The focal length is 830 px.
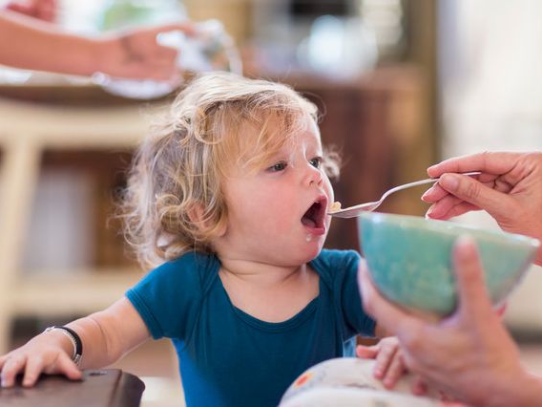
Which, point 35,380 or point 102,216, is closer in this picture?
point 35,380

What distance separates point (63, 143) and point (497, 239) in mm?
2041

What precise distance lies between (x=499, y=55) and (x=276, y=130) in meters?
2.56

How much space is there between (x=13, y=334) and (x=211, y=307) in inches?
105

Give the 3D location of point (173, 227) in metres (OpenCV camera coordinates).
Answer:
(-0.15, 0.04, 1.28)

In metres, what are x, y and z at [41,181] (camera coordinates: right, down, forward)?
(-1.02, -0.10, 3.73)

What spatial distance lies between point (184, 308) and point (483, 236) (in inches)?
21.0

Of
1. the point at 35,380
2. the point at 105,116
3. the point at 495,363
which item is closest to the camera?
the point at 495,363

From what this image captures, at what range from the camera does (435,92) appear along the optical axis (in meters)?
3.67

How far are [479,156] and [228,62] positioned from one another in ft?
2.59

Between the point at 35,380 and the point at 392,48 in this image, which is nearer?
the point at 35,380

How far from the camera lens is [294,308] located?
1.19m

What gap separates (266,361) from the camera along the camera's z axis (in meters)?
1.16

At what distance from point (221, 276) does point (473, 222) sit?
2431 mm

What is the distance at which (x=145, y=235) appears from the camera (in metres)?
1.35

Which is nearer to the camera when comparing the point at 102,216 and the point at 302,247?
the point at 302,247

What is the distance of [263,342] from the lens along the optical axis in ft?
3.81

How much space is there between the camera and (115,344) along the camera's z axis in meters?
1.13

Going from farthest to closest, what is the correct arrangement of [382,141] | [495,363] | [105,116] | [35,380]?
[382,141], [105,116], [35,380], [495,363]

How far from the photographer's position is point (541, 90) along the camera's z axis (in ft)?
11.6

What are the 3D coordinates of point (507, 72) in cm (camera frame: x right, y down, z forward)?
(101, -56, 354)

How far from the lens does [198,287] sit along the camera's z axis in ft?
3.92

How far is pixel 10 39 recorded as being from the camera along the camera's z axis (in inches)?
56.1
